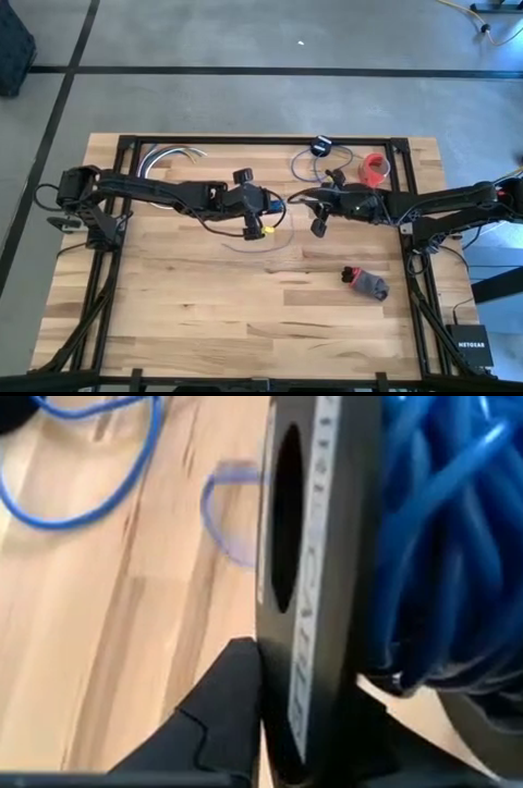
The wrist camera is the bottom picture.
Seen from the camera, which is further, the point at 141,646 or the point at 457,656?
the point at 141,646

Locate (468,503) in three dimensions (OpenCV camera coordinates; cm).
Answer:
(2.6, -1.1, 7.7)

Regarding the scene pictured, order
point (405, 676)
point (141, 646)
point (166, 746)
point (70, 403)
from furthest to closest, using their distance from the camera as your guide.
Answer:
point (70, 403) → point (141, 646) → point (405, 676) → point (166, 746)

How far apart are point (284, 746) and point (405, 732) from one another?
2.5 cm

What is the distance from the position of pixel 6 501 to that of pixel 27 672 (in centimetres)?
11.0

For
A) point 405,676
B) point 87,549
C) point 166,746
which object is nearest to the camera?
point 166,746

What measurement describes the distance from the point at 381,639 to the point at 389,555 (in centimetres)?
1.2

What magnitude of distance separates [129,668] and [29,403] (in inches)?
7.99

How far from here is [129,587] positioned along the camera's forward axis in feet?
0.985

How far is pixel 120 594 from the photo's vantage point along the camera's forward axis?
0.984ft

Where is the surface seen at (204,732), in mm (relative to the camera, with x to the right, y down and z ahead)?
(-7, 17, 69)

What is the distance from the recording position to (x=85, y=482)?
0.335 metres

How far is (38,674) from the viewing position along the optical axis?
0.298 metres

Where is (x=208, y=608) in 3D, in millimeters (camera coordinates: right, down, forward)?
(-27, 8, 282)

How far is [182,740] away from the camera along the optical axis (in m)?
0.066

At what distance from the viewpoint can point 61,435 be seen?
1.164 ft

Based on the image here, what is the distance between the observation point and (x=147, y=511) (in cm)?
31.4

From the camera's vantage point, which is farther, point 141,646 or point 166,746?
point 141,646

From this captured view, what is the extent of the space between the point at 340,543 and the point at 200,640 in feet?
0.719

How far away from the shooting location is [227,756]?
0.207ft

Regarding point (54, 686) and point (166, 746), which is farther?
point (54, 686)

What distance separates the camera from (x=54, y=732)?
28.4cm

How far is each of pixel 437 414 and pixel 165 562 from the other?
0.764 ft
